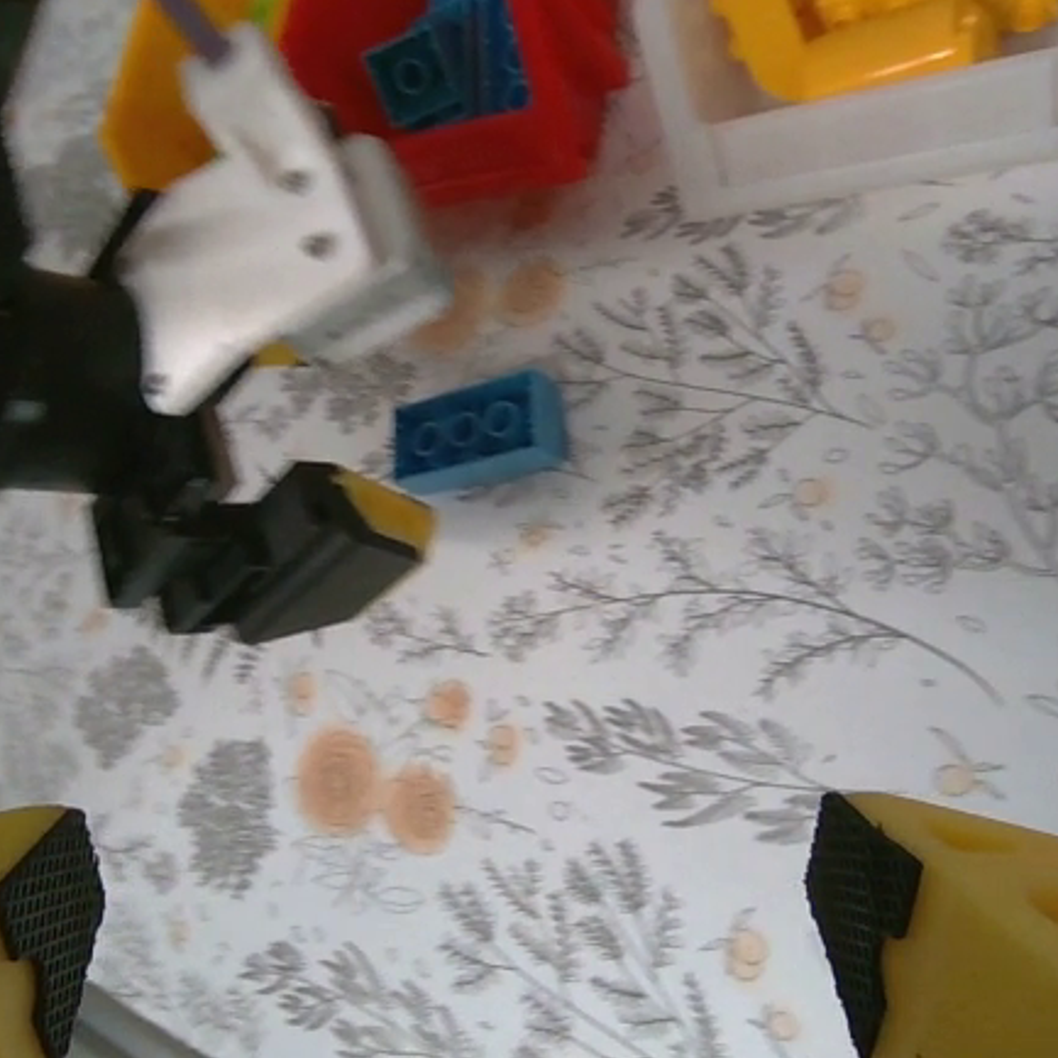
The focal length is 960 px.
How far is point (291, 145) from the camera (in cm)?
21.7
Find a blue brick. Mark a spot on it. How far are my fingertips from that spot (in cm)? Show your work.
Where the fingertips would meet: at (454, 844), depth ≈ 9.3 cm
Blue brick: at (487, 433), depth ≈ 34.7 cm
Ahead = object depth − fingertip depth = 34.7 − 9.3 = 25.4 cm
Right of the fingertips ≈ 1.5 cm
Down from the fingertips ≈ -5.3 cm
Straight-line distance = √(ahead² + right² + down²) = √(25.4² + 1.5² + (-5.3)²) = 26.0 cm
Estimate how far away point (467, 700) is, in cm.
34.2
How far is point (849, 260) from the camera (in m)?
0.305
